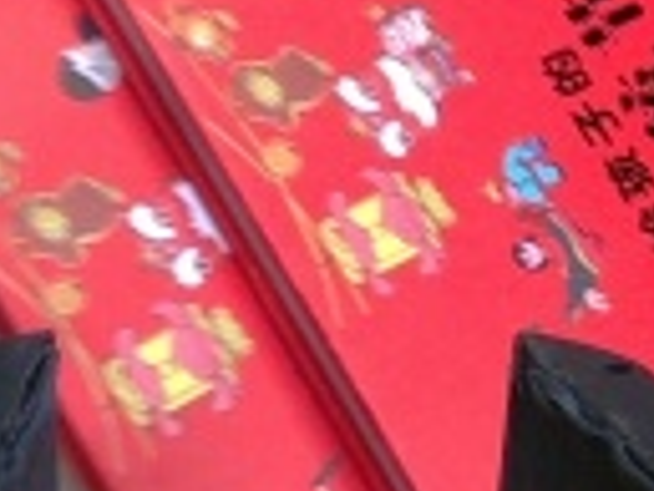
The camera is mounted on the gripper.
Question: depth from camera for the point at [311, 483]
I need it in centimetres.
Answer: About 17.7 centimetres

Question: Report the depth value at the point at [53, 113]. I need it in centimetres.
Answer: About 18.3 centimetres

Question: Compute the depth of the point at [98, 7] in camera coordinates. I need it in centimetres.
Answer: About 19.0 centimetres

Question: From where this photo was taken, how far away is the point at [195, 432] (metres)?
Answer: About 0.172 metres

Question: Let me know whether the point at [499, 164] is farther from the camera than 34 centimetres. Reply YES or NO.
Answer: NO

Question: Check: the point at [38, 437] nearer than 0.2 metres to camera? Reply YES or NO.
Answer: YES

